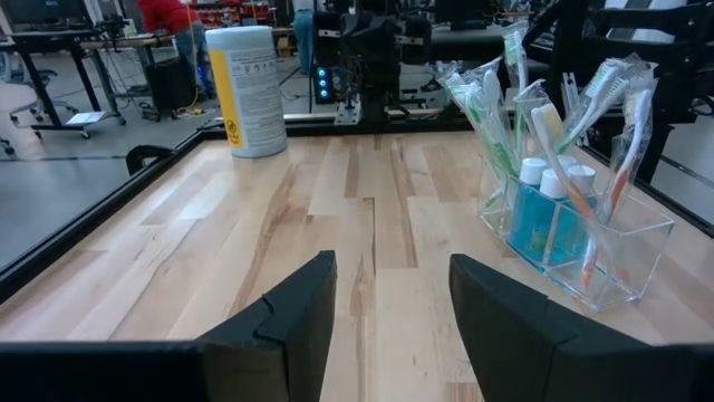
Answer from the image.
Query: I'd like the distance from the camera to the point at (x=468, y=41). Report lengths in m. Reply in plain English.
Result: Maybe 0.647 metres.
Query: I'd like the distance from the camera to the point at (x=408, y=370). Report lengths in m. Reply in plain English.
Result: Maybe 0.275 metres.
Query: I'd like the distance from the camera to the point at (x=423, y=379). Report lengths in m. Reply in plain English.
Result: Maybe 0.268 metres.
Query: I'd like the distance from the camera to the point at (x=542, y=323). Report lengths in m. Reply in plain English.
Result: Maybe 0.065 metres.
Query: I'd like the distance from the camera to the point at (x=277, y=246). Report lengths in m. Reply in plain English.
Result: Maybe 0.421 metres.
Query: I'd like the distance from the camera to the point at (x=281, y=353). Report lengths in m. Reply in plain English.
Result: Maybe 0.058 metres.
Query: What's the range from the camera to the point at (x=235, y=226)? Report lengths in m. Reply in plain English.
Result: Approximately 0.459 metres.
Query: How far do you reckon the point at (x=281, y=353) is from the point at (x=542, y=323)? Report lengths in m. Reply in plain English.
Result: Around 0.046 metres, point to point.
